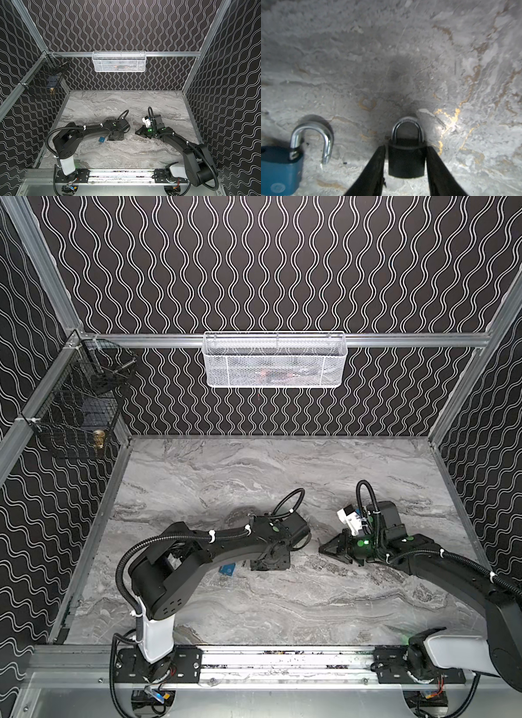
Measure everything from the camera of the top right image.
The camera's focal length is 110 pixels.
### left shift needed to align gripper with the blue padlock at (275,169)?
Yes.

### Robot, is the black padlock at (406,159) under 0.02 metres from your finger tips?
Yes.

